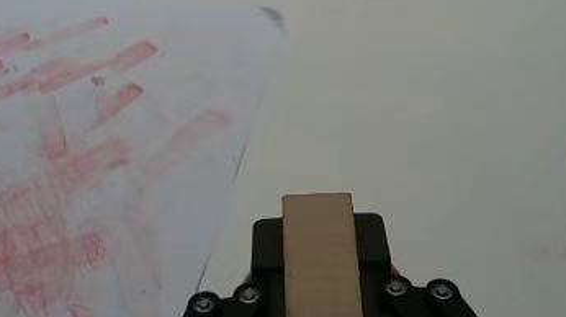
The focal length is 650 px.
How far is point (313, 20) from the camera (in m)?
0.319
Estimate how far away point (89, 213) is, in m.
0.250
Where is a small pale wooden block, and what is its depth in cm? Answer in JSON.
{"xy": [323, 278], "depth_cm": 14.3}
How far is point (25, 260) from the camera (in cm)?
23.6
